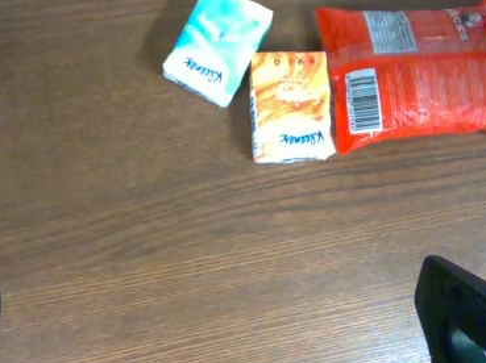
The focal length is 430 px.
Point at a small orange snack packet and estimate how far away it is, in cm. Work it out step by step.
Position in the image: (290, 78)
Edge pixels: (287, 52), (294, 161)
Span in pixels = √((294 - 287)² + (161 - 52)²) = 109 px
True span ≈ 7.6 cm
Depth = focal length · true span / span in pixels = 430 · 7.6 / 109 = 30.0 cm
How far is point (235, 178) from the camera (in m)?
0.307
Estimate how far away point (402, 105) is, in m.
0.292
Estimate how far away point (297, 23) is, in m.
0.338
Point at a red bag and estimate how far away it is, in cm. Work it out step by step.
Position in the image: (427, 71)
Edge pixels: (419, 10), (428, 135)
Span in pixels = √((428 - 419)² + (135 - 10)²) = 125 px
True span ≈ 9.2 cm
Depth = focal length · true span / span in pixels = 430 · 9.2 / 125 = 31.6 cm
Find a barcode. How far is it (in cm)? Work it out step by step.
Position in the image: (362, 86)
Edge pixels: (360, 69), (367, 132)
Span in pixels = √((367 - 360)² + (132 - 69)²) = 63 px
True span ≈ 4.3 cm
Depth = focal length · true span / span in pixels = 430 · 4.3 / 63 = 29.3 cm
